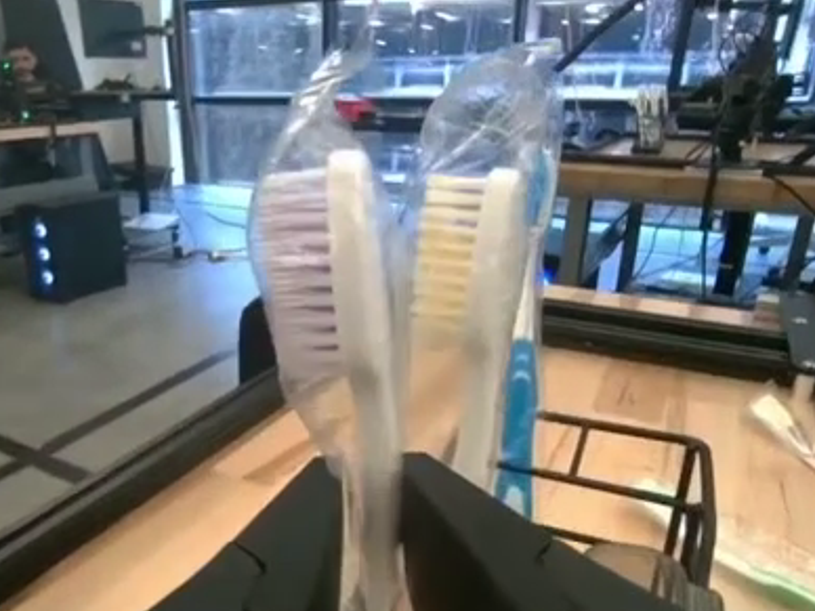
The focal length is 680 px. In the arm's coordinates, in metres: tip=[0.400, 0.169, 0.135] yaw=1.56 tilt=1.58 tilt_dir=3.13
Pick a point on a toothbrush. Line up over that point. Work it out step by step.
Toothbrush: pixel (320, 253)
Where the gripper would land: (376, 473)
Offset right in the image: about -0.009 m
Offset up in the image: about -0.003 m
Image right, in the arm's axes = (cos(yaw), sin(yaw)) = (cos(1.56), sin(1.56)) = (0.011, 1.000)
Image up, in the arm's axes = (-sin(yaw), cos(yaw)) = (-1.000, 0.011)
Move = offset right * image right + offset up * image up = -0.009 * (0.011, 1.000) + (-0.003) * (-1.000, 0.011) = (0.003, -0.009) m
New position = tip + move = (0.400, 0.169) + (0.003, -0.009) = (0.403, 0.160) m
Distance to move = sqrt(0.003^2 + (-0.009)^2) = 0.009 m
Lined up before moving (within 0.02 m)? 0.009 < 0.02, so yes
